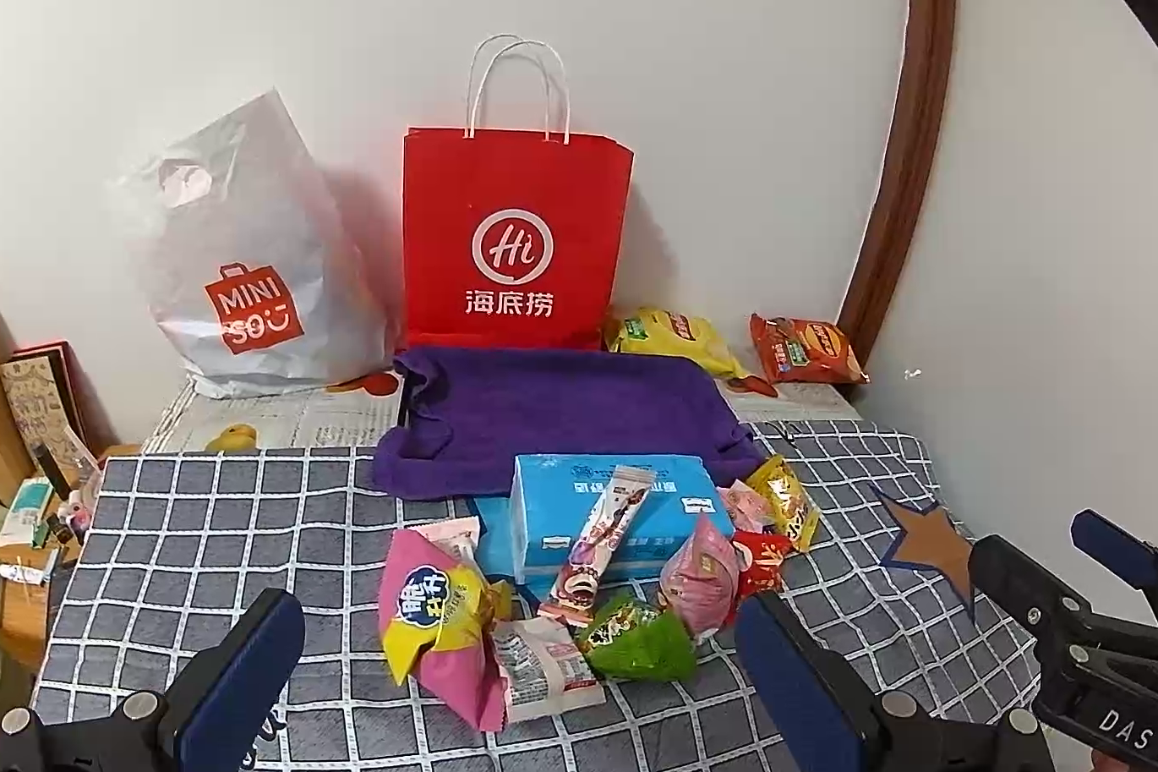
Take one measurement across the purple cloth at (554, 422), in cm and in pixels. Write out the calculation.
True size ≈ 33.4 cm
Endpoints: (405, 422), (738, 422)
Size in the image = 738 - 405 = 333 px
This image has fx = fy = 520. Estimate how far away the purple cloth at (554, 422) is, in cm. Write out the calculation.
Depth = focal length · true size / size in the image = 520 · 33.4 / 333 = 52.2 cm
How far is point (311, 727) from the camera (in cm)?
26.0
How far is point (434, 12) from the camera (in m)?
0.412
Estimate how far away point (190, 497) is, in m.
0.391
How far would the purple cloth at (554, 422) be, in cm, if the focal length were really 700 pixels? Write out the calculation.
Depth = focal length · true size / size in the image = 700 · 33.4 / 333 = 70.2 cm
